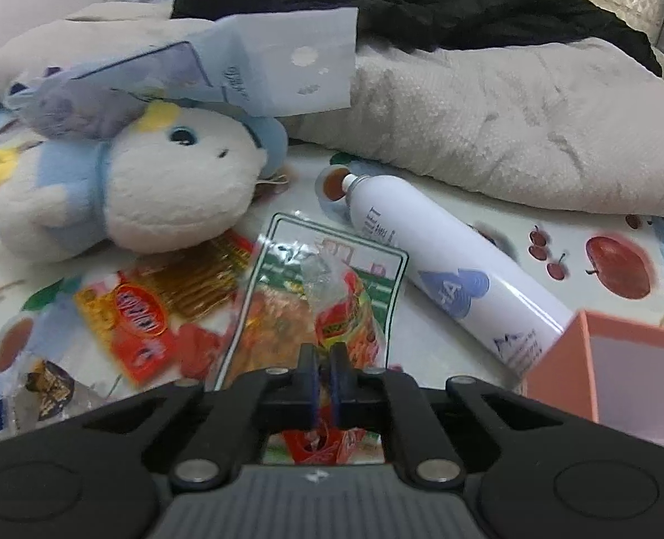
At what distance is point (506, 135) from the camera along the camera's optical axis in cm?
37.3

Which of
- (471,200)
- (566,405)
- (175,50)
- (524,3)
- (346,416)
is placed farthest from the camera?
(524,3)

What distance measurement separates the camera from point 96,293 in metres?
0.27

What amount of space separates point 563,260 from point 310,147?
0.931ft

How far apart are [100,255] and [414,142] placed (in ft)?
0.99

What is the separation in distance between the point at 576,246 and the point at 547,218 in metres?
0.04

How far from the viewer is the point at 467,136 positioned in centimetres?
36.0

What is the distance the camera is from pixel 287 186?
1.256 ft

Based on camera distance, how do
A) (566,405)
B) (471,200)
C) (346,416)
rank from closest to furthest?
(346,416) → (566,405) → (471,200)

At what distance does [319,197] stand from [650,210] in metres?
0.37

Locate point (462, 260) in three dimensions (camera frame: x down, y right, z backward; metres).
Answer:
(-0.005, 0.088, -0.268)

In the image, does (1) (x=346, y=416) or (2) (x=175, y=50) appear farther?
(2) (x=175, y=50)

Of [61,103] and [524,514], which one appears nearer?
[524,514]

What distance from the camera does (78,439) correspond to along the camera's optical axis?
0.188ft

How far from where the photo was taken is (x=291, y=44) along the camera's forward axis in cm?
24.4

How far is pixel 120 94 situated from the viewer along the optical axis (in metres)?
0.26

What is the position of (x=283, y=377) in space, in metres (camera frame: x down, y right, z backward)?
(0.027, -0.012, -0.099)

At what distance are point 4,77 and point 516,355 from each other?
74.7cm

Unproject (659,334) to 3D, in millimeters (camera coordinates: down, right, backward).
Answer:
(35, 167, -159)

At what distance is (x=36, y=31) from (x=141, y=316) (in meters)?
0.64

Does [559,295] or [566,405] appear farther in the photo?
[559,295]

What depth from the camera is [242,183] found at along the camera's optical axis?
11.46 inches

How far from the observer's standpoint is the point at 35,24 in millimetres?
916
